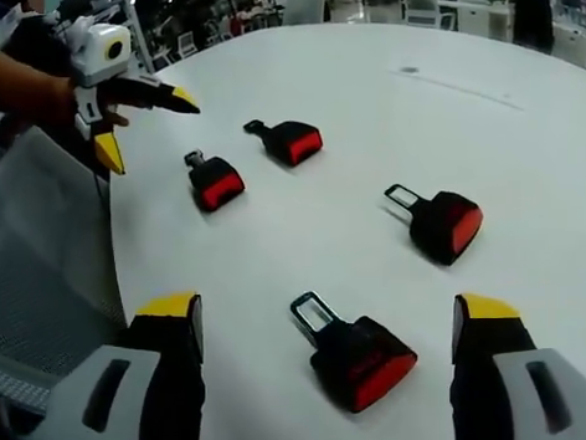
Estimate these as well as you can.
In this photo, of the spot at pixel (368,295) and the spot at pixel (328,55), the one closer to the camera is the spot at pixel (368,295).
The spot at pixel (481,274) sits 158 mm from the camera.
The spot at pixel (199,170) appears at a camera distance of 296 mm.
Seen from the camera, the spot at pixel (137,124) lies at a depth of 626 mm.
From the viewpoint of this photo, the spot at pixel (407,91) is 377 mm away.
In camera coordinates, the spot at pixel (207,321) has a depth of 194 mm.
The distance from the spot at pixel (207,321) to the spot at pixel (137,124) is 671 mm.
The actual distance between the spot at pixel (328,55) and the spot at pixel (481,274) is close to 694 mm.
